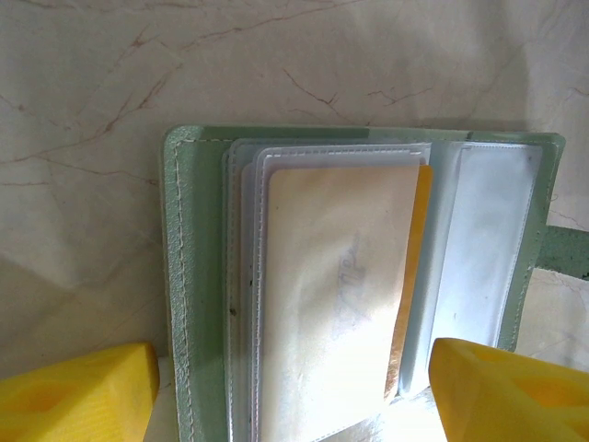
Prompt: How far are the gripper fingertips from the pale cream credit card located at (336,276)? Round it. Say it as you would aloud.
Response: One inch

